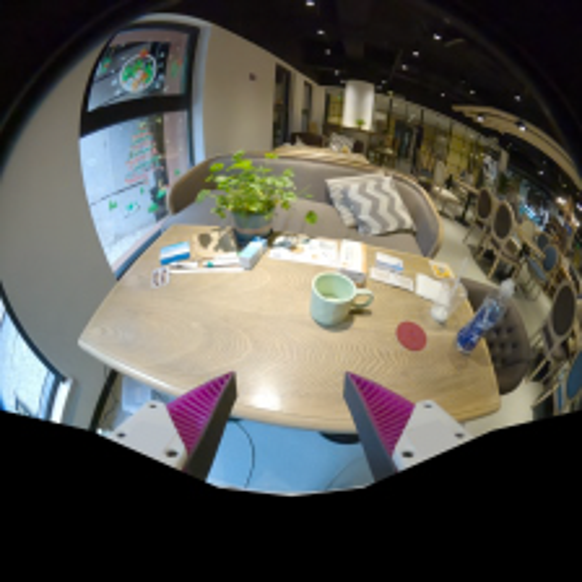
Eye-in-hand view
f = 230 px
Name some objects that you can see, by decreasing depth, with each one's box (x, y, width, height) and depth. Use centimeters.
- gray zigzag pillow: [346, 177, 70, 57], 129.0 cm
- gray sofa: [164, 153, 278, 104], 73.6 cm
- white paper: [369, 268, 44, 23], 66.4 cm
- blue and white box: [161, 242, 29, 23], 65.0 cm
- blue and white box: [239, 242, 29, 28], 65.0 cm
- white paper: [416, 273, 26, 28], 64.7 cm
- potted green plant: [197, 151, 102, 93], 62.5 cm
- light green mug: [312, 273, 62, 54], 56.0 cm
- red round coaster: [398, 322, 28, 29], 50.3 cm

